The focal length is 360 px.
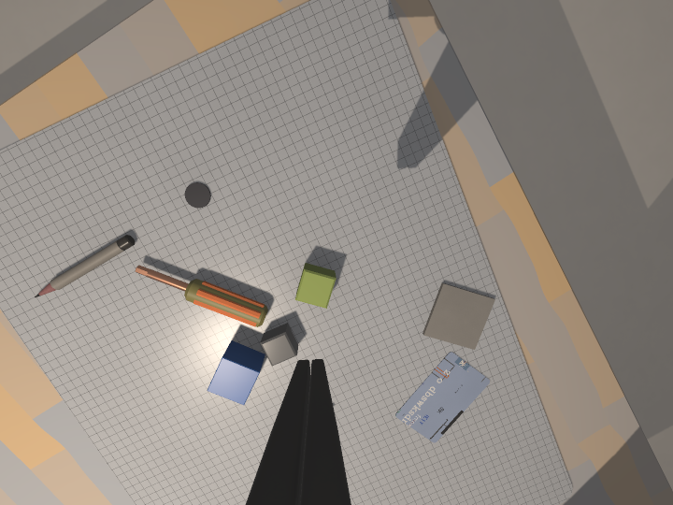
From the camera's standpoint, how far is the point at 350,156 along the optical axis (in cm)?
31.2

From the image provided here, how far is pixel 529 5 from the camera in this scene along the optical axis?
89.7 cm

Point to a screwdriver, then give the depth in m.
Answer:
[214,297], 0.307 m

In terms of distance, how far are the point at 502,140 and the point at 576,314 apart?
72.8cm

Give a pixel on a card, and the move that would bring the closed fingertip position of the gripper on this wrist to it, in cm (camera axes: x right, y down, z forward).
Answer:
[442,397], offset (11.7, 8.5, 18.6)

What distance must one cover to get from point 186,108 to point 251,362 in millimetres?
220

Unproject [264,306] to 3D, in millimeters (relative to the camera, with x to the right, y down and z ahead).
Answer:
(-63, 47, 321)

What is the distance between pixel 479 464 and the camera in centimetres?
37.8

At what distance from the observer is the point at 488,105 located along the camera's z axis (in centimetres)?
93.7

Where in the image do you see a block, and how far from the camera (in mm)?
[316,285], 303 mm

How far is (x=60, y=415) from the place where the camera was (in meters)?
0.35

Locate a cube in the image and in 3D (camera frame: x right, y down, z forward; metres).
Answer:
(236,372), at (-0.084, 0.101, 0.308)

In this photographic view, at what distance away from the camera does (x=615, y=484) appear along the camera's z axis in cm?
39.4

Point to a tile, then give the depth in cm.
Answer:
[458,316], 34.0 cm

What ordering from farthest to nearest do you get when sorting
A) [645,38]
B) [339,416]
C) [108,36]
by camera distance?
[645,38] → [339,416] → [108,36]

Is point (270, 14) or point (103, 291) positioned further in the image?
point (103, 291)

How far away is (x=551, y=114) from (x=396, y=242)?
0.88 metres

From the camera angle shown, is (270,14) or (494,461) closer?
(270,14)

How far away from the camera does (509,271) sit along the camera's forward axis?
0.34 meters

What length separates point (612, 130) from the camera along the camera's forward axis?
3.169 ft

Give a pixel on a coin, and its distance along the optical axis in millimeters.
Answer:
(197,194), 309 millimeters

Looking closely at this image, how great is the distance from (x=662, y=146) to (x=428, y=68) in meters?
1.06

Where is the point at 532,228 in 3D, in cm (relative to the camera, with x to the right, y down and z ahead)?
(18.0, -2.2, 33.5)
